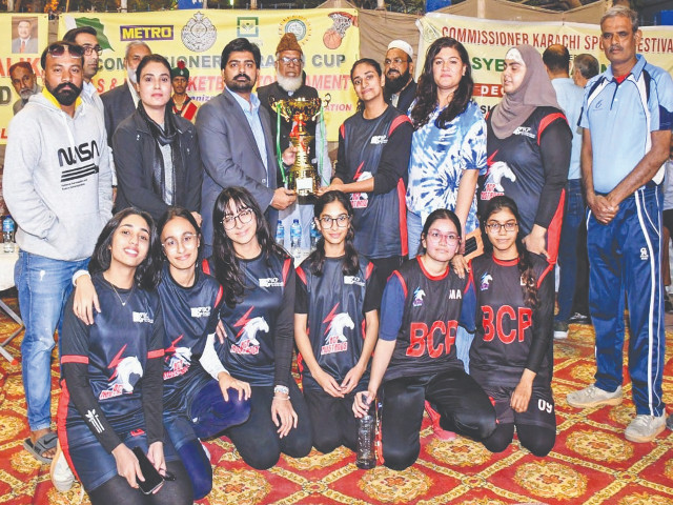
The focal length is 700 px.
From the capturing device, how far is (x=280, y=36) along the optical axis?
25.0ft

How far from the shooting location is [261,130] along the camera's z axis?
4.15m

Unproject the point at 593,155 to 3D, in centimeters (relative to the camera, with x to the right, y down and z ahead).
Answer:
(142, -54, 388)

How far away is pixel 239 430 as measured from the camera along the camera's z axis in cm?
345

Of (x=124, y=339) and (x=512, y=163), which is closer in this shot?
(x=124, y=339)

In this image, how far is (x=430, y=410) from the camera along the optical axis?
3801 mm

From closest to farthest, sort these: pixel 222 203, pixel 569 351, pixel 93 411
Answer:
pixel 93 411
pixel 222 203
pixel 569 351

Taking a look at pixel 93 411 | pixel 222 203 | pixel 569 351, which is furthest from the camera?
pixel 569 351

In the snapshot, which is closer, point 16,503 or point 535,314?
point 16,503

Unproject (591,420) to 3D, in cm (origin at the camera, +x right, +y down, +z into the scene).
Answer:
(145, 95, 399)

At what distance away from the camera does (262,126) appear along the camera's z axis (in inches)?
164

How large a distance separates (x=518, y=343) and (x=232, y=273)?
157 cm

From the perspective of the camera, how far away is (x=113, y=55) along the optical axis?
760cm

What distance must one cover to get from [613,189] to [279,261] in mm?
1812

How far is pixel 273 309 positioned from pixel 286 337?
157 millimetres

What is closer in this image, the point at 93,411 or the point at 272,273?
the point at 93,411

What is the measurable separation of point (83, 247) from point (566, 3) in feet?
27.7

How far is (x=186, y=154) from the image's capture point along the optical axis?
3816 millimetres

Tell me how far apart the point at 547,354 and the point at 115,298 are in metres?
2.27

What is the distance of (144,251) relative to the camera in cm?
303

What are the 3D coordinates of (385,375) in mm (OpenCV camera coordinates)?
(260, 652, 3734)

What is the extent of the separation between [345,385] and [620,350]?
1.64 meters

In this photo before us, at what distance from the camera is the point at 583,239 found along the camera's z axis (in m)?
6.11
